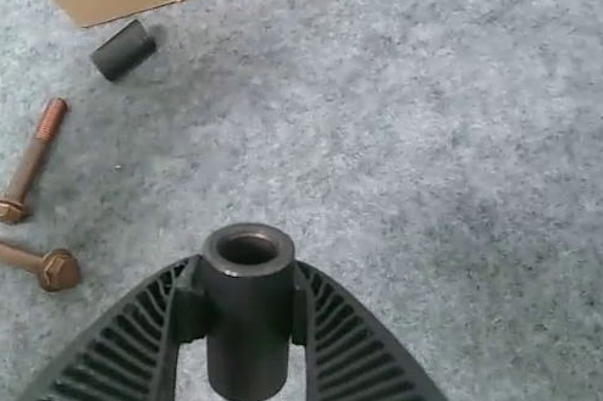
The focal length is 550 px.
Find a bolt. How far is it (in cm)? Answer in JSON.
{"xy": [11, 210], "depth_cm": 27.6}
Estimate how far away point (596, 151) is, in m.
0.225
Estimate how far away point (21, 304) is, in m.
0.268
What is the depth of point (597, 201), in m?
0.217
